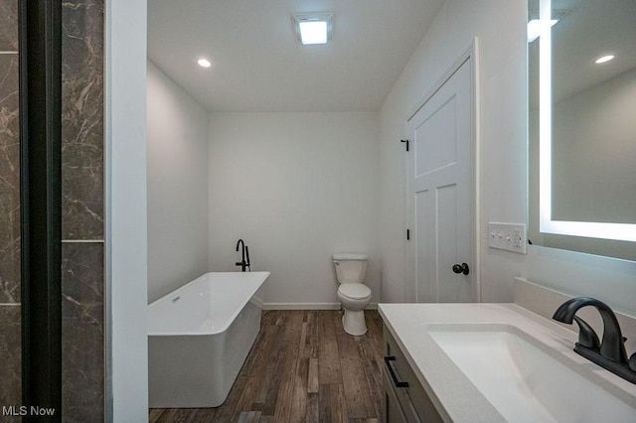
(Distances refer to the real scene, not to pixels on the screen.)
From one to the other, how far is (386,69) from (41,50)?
2.34 m

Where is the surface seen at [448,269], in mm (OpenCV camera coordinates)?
(817, 364, 1552)

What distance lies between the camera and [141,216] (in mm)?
801

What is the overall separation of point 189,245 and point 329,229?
169cm

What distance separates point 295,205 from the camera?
3312mm

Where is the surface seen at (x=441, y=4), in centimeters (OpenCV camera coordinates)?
(80, -133, 160)

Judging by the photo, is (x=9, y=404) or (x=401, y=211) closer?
(x=9, y=404)

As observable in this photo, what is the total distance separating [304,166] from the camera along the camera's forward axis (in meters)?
3.30

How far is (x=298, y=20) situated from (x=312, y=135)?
161cm

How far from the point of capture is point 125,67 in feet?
2.41

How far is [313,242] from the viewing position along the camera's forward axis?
331 cm

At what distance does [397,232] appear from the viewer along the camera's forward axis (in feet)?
8.40

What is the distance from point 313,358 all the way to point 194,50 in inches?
110

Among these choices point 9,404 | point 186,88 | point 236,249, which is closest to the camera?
point 9,404

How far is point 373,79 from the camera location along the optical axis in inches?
99.2

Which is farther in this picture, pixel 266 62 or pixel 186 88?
pixel 186 88

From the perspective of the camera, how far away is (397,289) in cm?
250

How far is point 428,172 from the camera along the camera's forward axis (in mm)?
1847

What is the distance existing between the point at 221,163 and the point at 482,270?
3.10 metres

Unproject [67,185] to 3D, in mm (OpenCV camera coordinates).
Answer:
(-715, -75, 707)

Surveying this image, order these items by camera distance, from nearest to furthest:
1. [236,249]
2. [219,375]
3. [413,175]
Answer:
[219,375] → [413,175] → [236,249]

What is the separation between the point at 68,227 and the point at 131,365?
1.49ft
